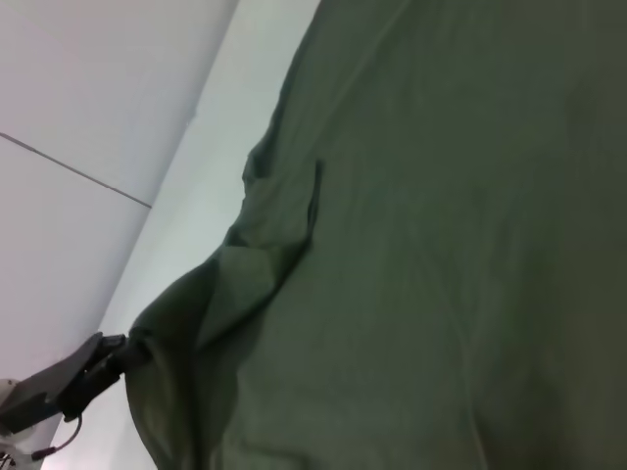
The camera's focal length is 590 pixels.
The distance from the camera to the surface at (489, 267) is 0.318 m.
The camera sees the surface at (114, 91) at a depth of 0.929 m.
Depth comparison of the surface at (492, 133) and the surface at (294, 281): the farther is the surface at (294, 281).
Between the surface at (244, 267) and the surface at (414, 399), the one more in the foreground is the surface at (414, 399).
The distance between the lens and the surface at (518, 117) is 0.347 m.
